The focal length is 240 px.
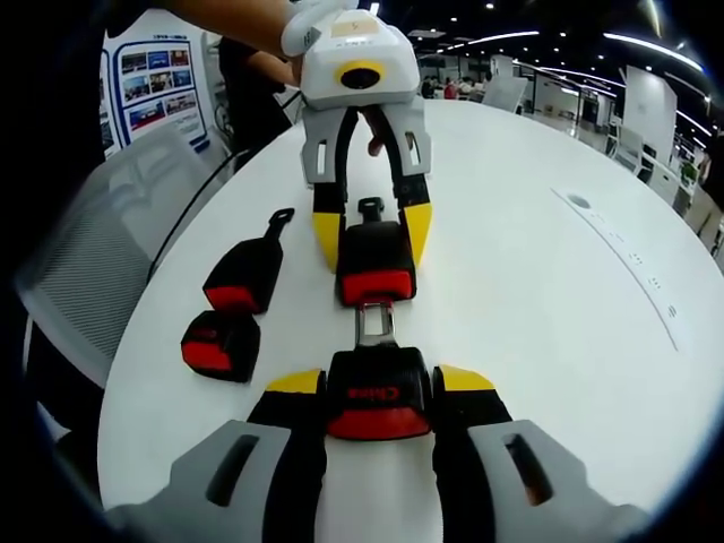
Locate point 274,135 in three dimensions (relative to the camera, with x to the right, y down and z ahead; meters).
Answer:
(-0.479, -0.658, 1.011)

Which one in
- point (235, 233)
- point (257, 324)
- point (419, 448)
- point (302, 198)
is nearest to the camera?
point (419, 448)

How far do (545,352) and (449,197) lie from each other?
0.20 meters

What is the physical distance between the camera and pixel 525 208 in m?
0.24

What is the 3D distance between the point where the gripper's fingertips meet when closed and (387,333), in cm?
2.7

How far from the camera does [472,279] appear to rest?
17.2 cm

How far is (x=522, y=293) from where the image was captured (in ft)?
0.51

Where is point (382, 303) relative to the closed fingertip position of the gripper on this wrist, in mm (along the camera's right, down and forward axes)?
(5, -37, 28)

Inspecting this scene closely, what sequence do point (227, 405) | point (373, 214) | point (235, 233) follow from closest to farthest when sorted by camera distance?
point (227, 405), point (373, 214), point (235, 233)

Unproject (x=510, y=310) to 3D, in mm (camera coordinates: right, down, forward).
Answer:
(101, 32, 146)

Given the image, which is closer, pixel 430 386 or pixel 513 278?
pixel 430 386

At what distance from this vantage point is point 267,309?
17.2 centimetres

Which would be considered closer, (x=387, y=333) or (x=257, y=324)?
(x=387, y=333)

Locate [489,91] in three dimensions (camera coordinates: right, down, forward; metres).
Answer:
(0.845, -1.226, 1.186)

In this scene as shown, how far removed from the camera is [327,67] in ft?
0.34

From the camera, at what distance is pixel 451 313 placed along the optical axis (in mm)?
152

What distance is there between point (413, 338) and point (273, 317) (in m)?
0.10

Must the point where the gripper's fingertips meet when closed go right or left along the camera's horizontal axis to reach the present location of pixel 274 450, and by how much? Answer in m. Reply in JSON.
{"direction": "left", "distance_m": 0.030}

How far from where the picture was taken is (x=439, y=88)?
383.5 cm

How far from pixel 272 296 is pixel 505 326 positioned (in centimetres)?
17.5

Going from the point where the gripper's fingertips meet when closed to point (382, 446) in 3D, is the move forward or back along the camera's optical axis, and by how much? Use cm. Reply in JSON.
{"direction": "back", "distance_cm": 2.9}

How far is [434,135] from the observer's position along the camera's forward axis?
1.615ft

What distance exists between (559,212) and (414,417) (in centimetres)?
30.0

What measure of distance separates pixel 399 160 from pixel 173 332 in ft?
0.81

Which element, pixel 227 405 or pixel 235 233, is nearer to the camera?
pixel 227 405

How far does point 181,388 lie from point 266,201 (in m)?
0.27

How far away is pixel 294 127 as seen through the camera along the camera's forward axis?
0.82 m
